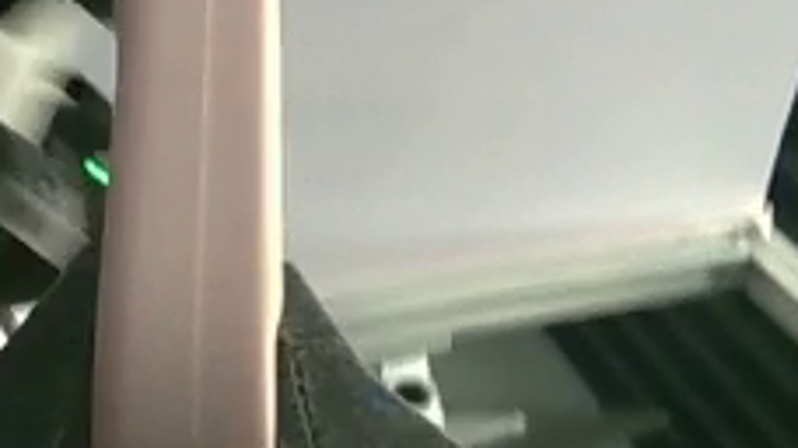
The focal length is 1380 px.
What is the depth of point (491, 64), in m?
0.886
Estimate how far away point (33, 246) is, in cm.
26.9
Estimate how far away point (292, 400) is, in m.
0.098
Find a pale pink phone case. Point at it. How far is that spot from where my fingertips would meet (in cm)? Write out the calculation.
Where the fingertips would meet: at (191, 280), depth ≈ 14.9 cm
Pale pink phone case: at (190, 225), depth ≈ 9.7 cm
Ahead = object depth - fingertip depth = 9.7 - 14.9 = -5.2 cm
Right of the fingertips ≈ 0.1 cm
Down from the fingertips ≈ -1.0 cm
Total distance = √(ahead² + right² + down²) = √((-5.2)² + 0.1² + (-1.0)²) = 5.3 cm
